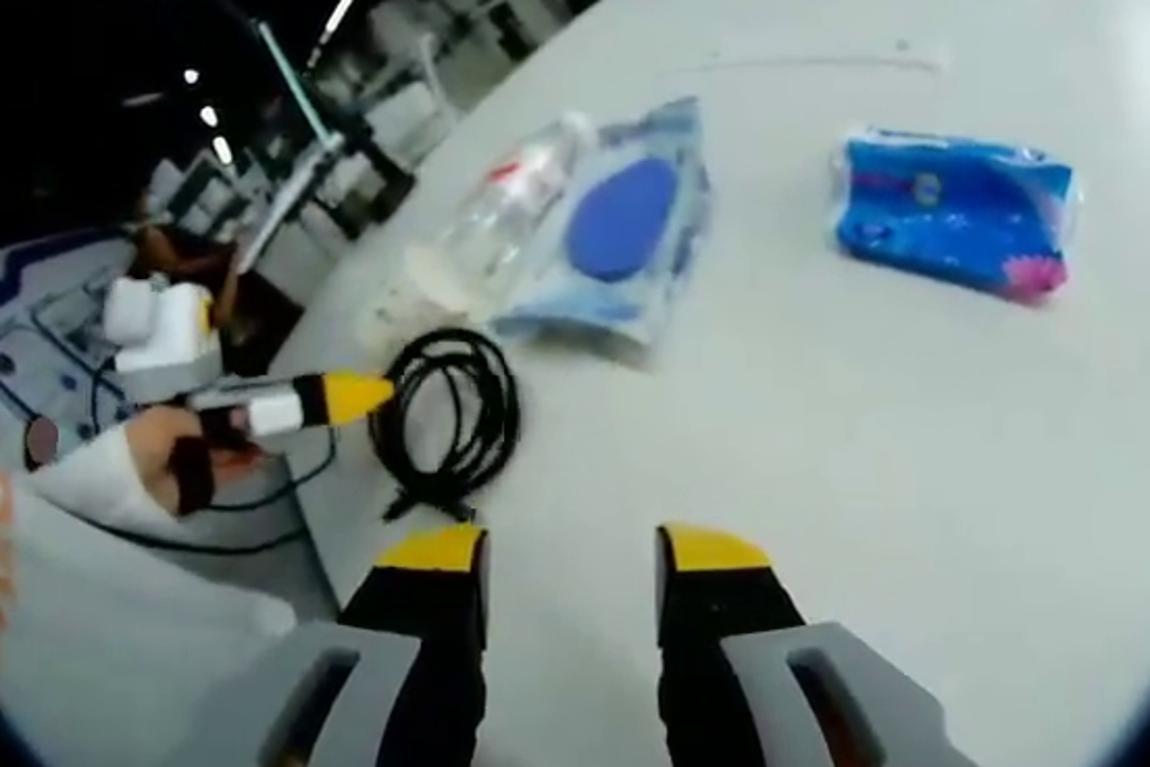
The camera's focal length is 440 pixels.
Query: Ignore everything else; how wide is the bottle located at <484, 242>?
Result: 57 mm
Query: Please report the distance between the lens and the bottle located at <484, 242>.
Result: 332 mm
